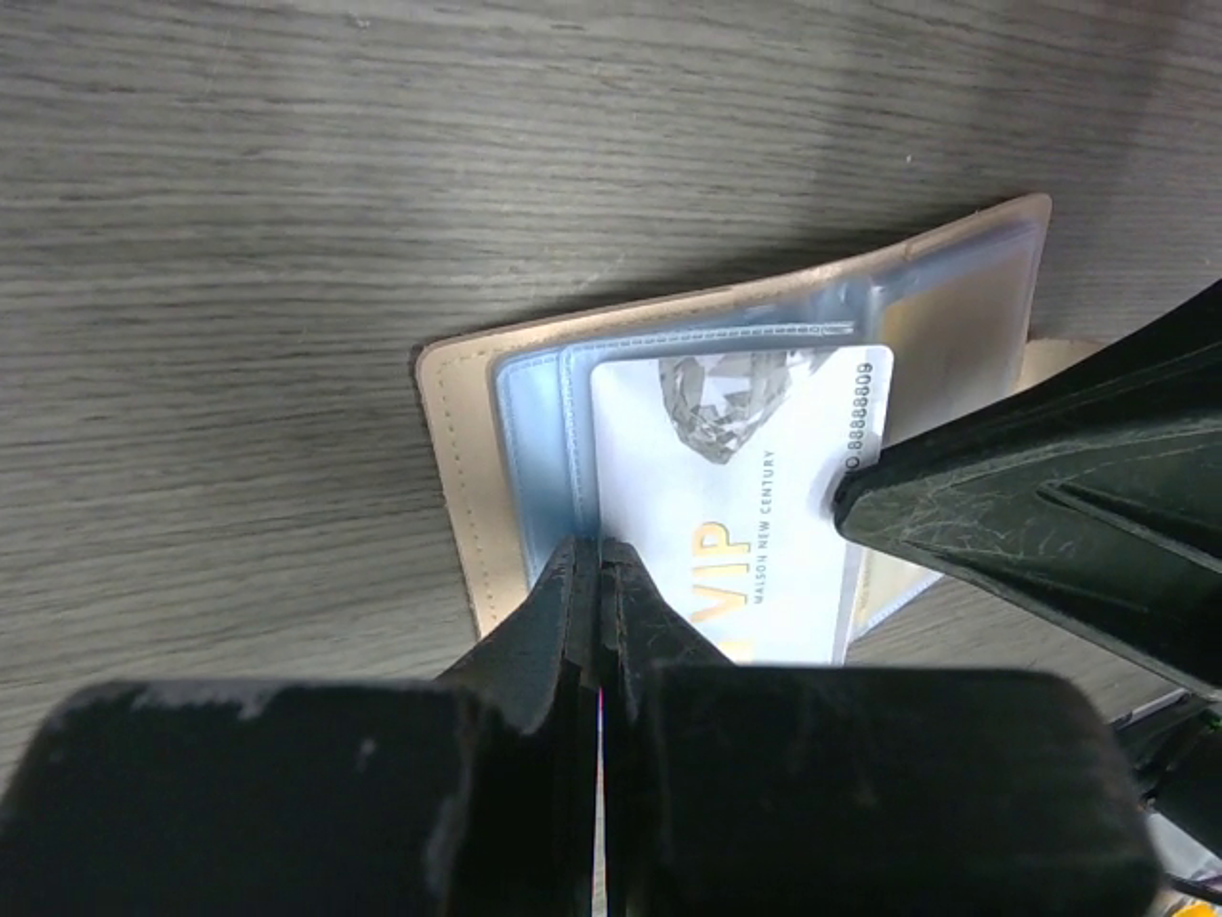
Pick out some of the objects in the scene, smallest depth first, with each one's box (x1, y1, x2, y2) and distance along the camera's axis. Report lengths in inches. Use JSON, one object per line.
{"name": "white VIP card", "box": [592, 346, 892, 665], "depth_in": 5.7}
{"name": "beige card holder", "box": [416, 195, 1050, 636], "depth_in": 7.0}

